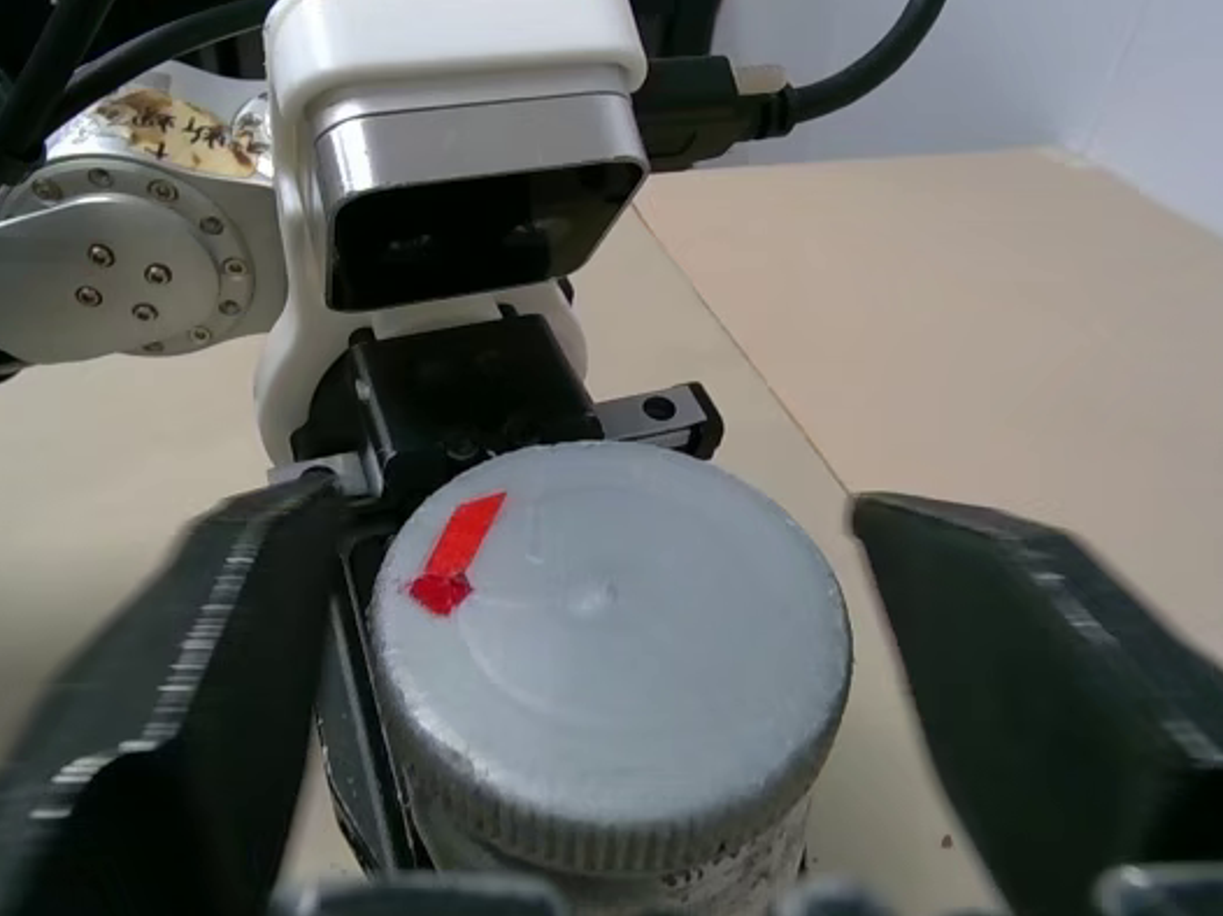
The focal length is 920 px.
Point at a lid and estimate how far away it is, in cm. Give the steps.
Location: (603, 645)
Opposite edges: (377, 657), (849, 657)
Size in the image = 849 - 377 = 472 px
Real size ≈ 4.6 cm
Depth = focal length · real size / size in the image = 920 · 4.6 / 472 = 9.0 cm
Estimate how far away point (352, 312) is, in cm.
14.4
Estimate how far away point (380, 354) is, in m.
0.15
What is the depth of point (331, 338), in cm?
15.5
